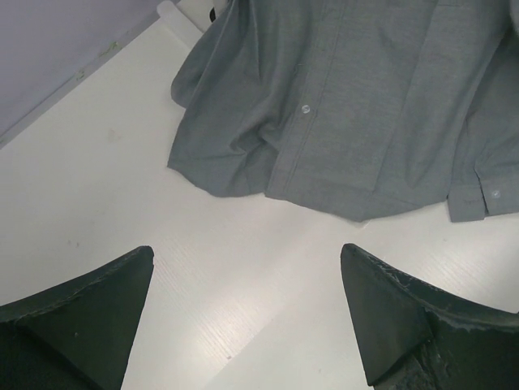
If the end effector travels 60 centimetres straight along where it's pointed, does it stop short of the grey cloth at (339, 107)?
[1] Yes [2] No
2
